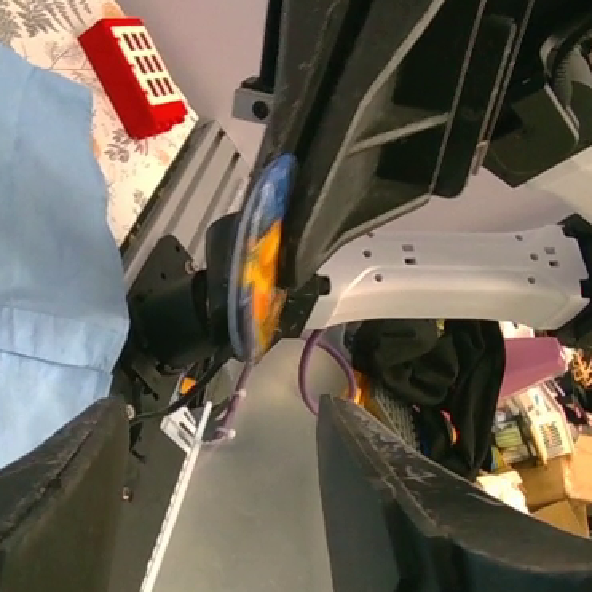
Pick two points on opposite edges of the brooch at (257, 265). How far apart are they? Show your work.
Real size ≈ 4.1 cm
Edges: (248, 361), (268, 163)
Size in pixels = sqrt((268 - 248)^2 + (361 - 163)^2) = 199 px
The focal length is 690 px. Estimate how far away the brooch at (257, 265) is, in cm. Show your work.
Depth = focal length * real size / size in pixels = 690 * 4.1 / 199 = 14.2 cm
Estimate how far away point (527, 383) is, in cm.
91.1
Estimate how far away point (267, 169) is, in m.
0.136
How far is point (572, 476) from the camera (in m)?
3.277
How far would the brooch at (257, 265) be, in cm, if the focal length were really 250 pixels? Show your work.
Depth = focal length * real size / size in pixels = 250 * 4.1 / 199 = 5.2 cm
